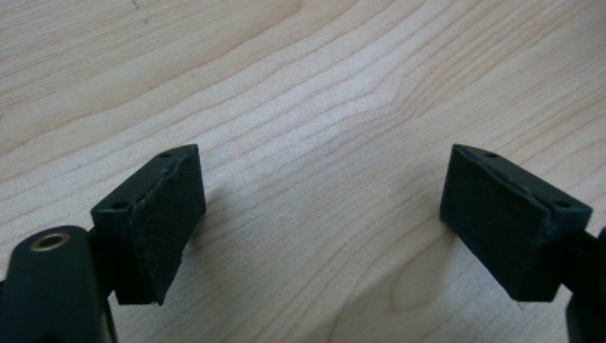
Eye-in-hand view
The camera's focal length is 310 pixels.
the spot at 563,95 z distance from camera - 12.7 cm.
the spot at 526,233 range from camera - 6.1 cm.
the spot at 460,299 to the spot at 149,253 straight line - 8.9 cm.
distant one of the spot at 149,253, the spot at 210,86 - The spot at 210,86.
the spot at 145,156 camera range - 11.2 cm.
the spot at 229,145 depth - 11.5 cm.
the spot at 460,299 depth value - 9.5 cm.
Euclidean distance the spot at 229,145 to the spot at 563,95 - 13.7 cm.
